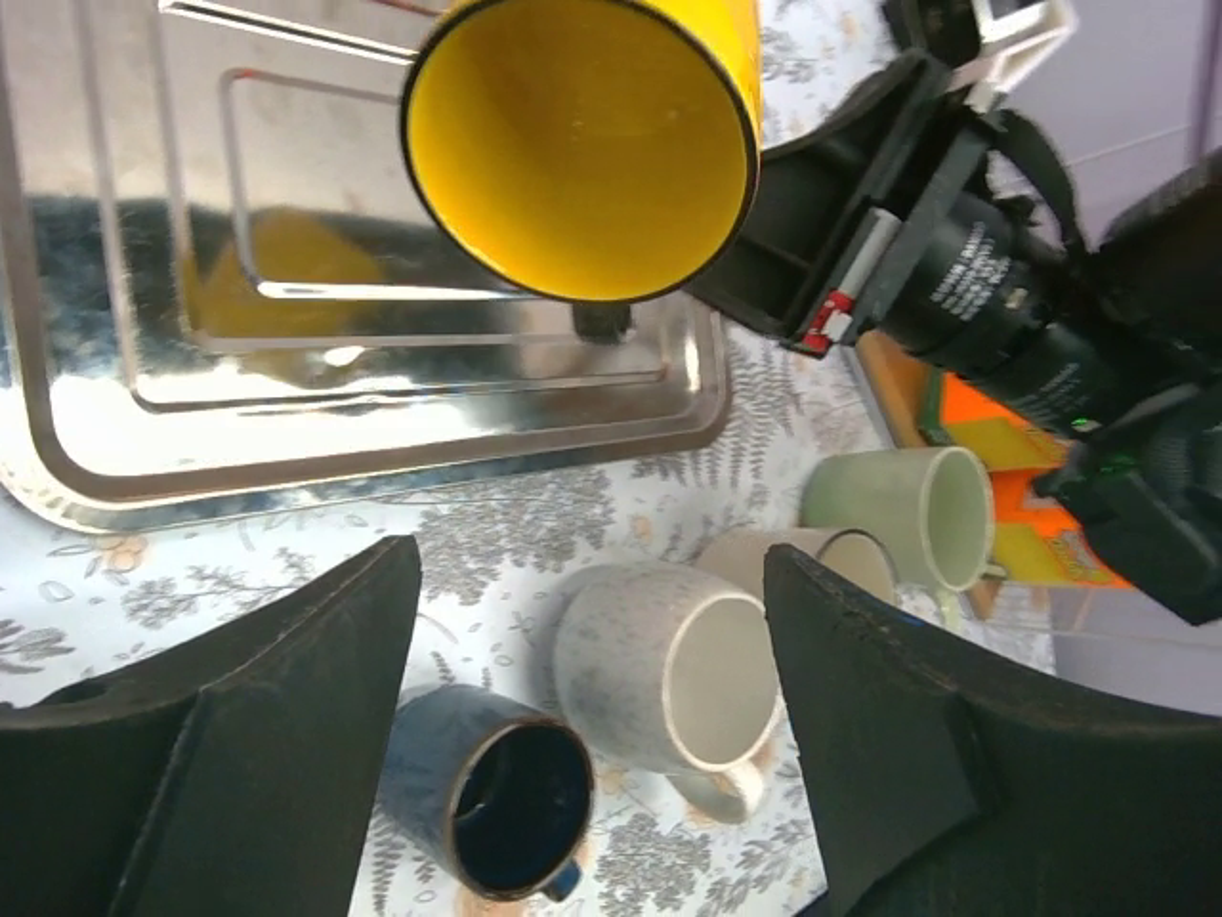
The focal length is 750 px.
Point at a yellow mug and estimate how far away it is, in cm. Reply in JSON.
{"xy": [579, 132], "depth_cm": 21.3}
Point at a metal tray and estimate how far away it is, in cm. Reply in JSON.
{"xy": [249, 329], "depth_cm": 29.0}
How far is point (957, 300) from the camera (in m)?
0.252
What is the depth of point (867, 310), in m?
0.240
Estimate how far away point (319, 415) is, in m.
0.305
